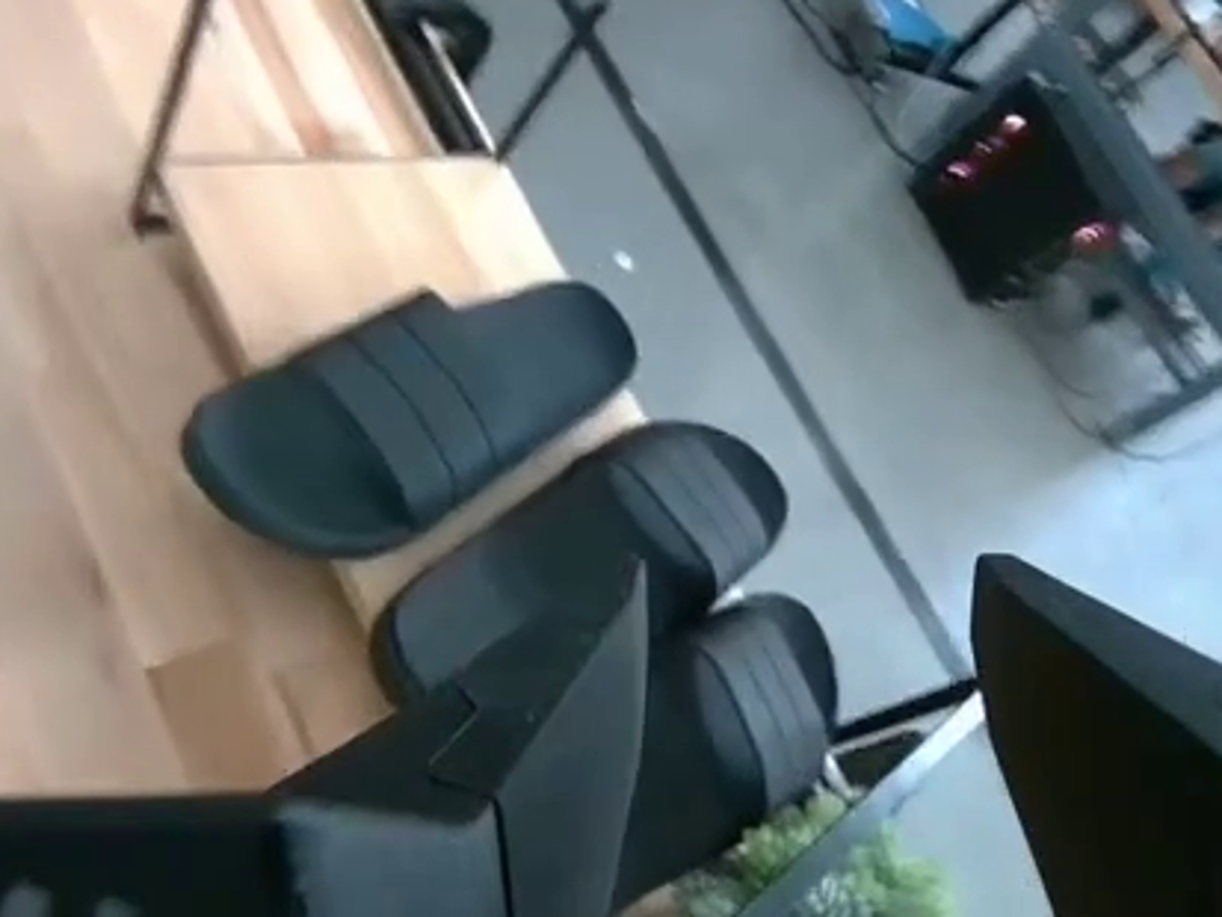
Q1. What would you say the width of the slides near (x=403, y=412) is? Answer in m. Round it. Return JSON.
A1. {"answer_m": 0.09}

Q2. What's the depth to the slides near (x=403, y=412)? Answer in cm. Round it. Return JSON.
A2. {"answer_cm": 40}

